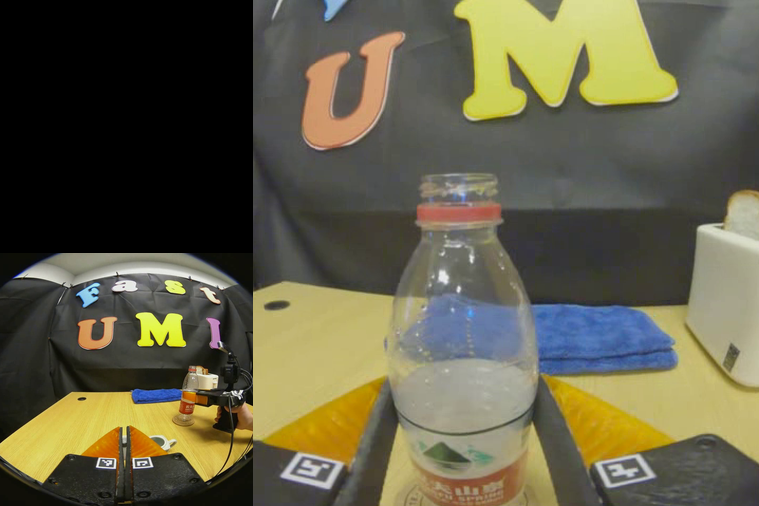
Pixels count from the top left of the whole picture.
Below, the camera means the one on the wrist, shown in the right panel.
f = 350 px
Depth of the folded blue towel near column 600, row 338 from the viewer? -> 39.8 cm
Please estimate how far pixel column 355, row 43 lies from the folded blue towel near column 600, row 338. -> 93.2 cm
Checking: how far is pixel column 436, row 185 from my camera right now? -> 11.0 cm
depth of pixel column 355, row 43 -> 65.7 cm
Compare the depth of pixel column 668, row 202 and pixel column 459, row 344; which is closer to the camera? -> pixel column 459, row 344
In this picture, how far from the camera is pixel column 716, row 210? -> 44.1 cm
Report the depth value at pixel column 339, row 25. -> 67.6 cm
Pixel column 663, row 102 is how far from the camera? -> 43.0 cm
